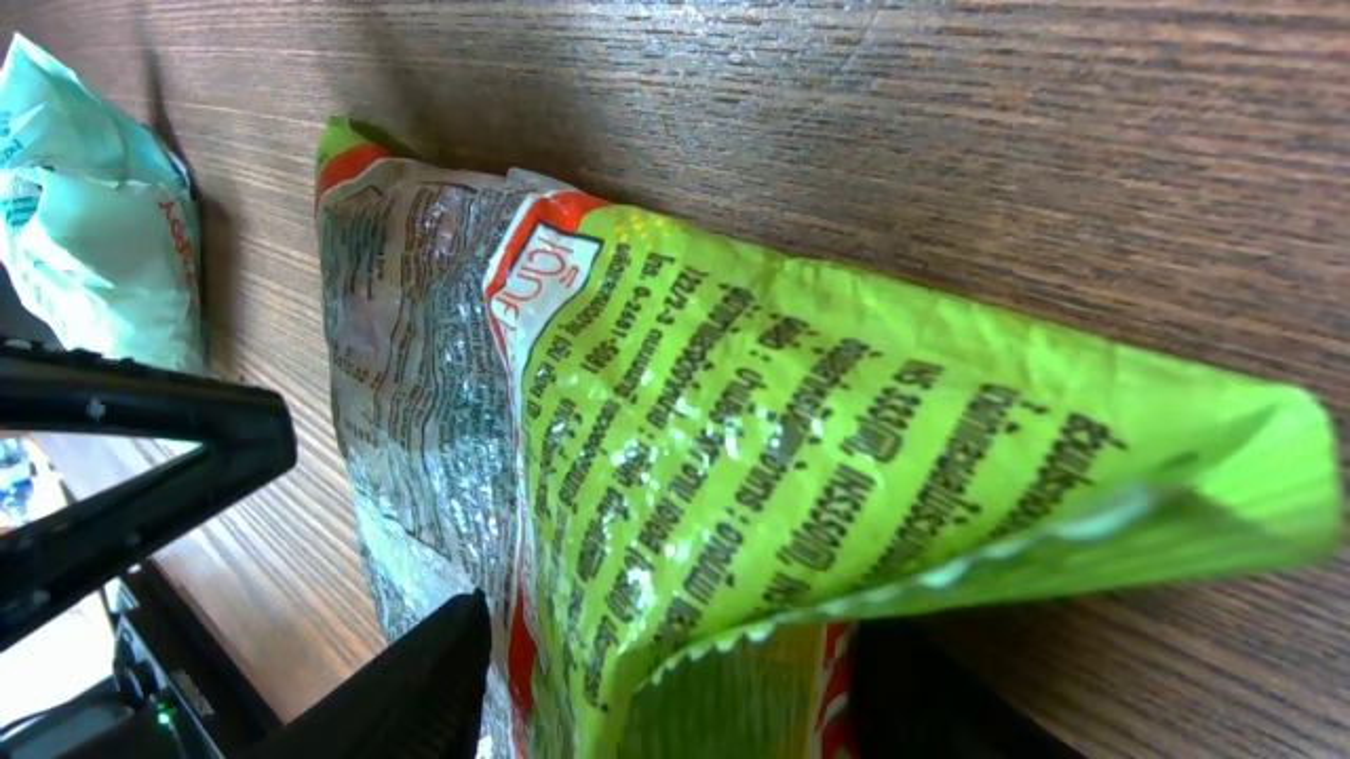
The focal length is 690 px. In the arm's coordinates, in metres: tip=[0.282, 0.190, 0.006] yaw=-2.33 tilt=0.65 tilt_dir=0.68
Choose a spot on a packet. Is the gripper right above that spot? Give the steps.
Packet: at (709, 441)
Going straight down, the gripper lands at: (666, 628)
Gap right in the image: about 0.011 m
Gap up in the image: about 0.034 m
Image right, in the arm's axes = (cos(yaw), sin(yaw)) = (cos(-2.33), sin(-2.33)) = (-0.688, -0.725)
Image up, in the arm's axes = (-sin(yaw), cos(yaw)) = (0.725, -0.688)
Move = gap right * image right + gap up * image up = 0.011 * (-0.688, -0.725) + 0.034 * (0.725, -0.688) = (0.017, -0.031) m
Goal = tip + move = (0.282, 0.190) + (0.017, -0.031) = (0.299, 0.159) m
Length of the move = sqrt(0.017^2 + (-0.031)^2) = 0.035 m
Lined up (within 0.02 m)? 0.035 >= 0.02, so no
